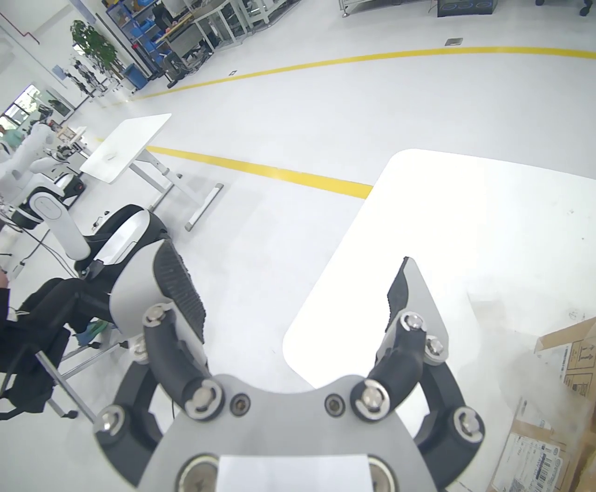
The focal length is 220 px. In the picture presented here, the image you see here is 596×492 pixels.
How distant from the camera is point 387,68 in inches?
69.22

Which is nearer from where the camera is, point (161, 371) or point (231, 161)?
point (161, 371)

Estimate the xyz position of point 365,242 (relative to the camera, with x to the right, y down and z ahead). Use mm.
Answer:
(167, -12, 493)

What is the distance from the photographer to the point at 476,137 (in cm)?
117.0

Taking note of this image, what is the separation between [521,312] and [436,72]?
195.4 cm

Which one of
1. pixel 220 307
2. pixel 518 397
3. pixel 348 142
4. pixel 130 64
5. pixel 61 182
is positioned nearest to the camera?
pixel 518 397

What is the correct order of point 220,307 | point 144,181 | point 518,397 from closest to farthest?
point 518,397, point 220,307, point 144,181

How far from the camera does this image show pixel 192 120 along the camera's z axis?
288.2cm

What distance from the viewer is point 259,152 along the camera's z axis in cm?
191.8

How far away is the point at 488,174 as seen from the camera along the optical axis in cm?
45.0

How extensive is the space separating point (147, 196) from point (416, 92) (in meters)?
2.630

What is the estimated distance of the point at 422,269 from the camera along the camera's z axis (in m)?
0.422

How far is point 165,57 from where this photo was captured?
12.772 ft

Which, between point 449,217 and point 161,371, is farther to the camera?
point 449,217

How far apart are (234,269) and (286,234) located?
1.323 ft

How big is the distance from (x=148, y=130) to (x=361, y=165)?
141.3 centimetres

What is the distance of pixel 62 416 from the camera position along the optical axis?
4.217ft

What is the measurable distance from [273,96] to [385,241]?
2438 mm

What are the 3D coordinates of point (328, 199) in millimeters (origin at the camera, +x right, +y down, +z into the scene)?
(234, -304, 1394)

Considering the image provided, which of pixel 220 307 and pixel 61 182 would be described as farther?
pixel 61 182

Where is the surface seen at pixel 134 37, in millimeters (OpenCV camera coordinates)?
(-3293, -4438, 4249)

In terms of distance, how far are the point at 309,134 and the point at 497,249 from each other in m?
1.657

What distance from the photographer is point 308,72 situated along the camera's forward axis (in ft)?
7.314
